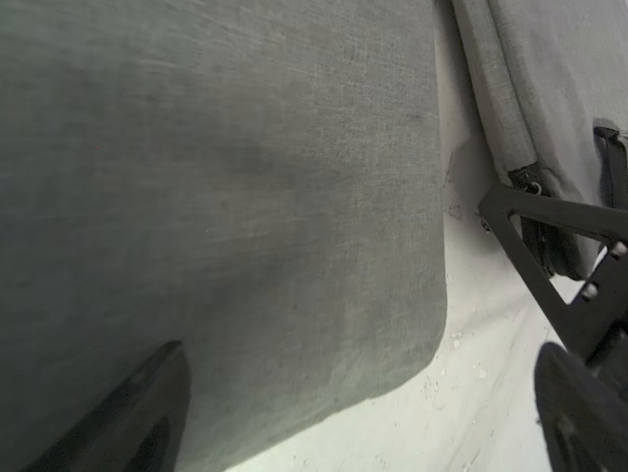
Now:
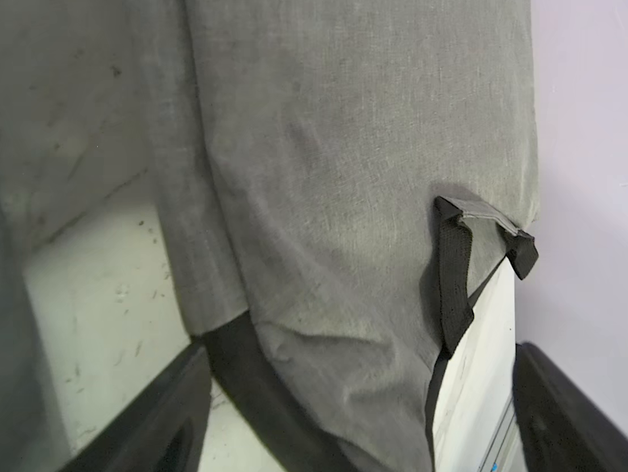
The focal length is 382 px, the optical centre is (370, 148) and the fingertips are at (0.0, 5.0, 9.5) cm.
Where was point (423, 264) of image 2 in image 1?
[599, 174]
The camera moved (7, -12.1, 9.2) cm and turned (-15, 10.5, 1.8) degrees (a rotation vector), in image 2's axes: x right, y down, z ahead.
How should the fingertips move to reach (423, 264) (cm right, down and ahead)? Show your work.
Same point in image 1: (599, 174)
Lens distortion: small
With the camera's turn undone = (599, 174) rotated by (15, -10.5, -1.8) degrees = (514, 69)
Disparity in y = 69 - 264 = -195 px
Pixels from centre = 69 - 148 = -79 px
Depth = (focal length * move down - pixels from centre * move ahead) / disparity = (382 * (-12.1) - (-79) * 9.2) / (-195) = (-4622.2 - (-726.8)) / (-195) = -3895.4 / (-195) = 20.0 cm
Right of the camera: about 2.8 cm
Down from the camera: about 5.7 cm
Offset = (right, down, depth) - fingertips = (2.8, 5.7, 20.0) - (0.0, 5.0, 9.5) = (2.8, 0.7, 10.5) cm
Between the fingers? no
